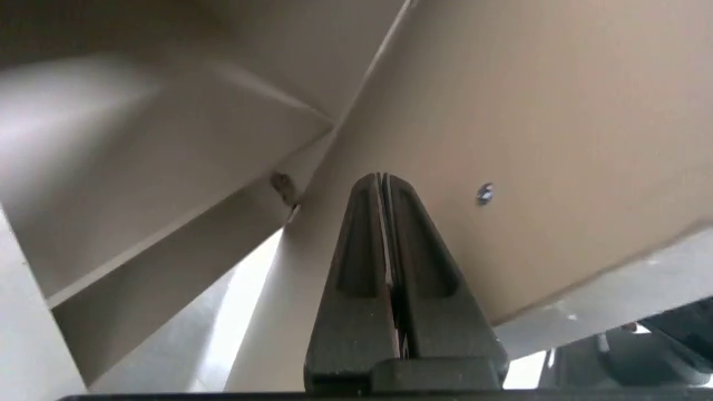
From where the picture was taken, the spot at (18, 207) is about 0.27 m away.
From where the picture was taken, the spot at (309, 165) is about 0.54 m away.
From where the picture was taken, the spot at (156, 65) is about 0.40 m away.
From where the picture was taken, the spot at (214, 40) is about 0.47 m away.
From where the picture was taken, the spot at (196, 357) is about 0.60 m away.
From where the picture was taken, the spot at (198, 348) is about 0.61 m away.
